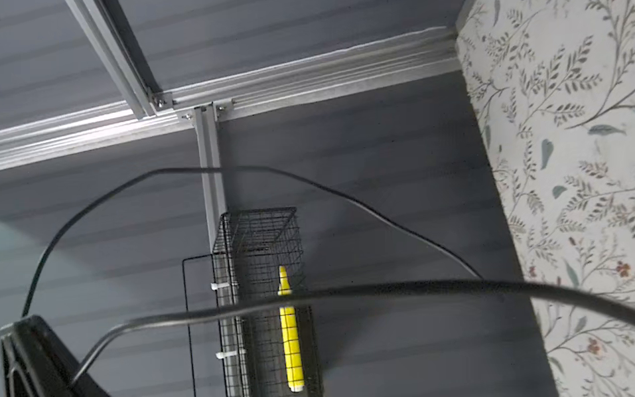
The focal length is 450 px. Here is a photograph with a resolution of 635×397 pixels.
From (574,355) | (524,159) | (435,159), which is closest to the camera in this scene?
(574,355)

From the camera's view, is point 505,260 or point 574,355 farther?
point 505,260

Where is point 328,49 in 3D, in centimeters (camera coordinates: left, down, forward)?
(-0.6, -20.4, 71.5)

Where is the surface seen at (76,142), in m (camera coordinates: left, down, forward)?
(0.393, -0.088, 0.678)

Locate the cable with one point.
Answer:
(406,289)

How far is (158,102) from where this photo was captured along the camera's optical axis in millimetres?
688

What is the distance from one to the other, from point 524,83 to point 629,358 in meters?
0.270

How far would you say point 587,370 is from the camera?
0.496 m

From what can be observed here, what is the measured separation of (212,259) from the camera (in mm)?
614

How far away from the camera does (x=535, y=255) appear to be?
565 mm

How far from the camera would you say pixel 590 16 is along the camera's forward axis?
44.4 cm

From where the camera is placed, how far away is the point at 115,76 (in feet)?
1.950

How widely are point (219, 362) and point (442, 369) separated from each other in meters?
0.295

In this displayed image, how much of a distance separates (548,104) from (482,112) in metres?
0.138

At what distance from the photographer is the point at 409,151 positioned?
71.1 centimetres

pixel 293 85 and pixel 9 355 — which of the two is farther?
pixel 293 85

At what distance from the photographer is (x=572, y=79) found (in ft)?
1.555

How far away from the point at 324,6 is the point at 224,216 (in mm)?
290
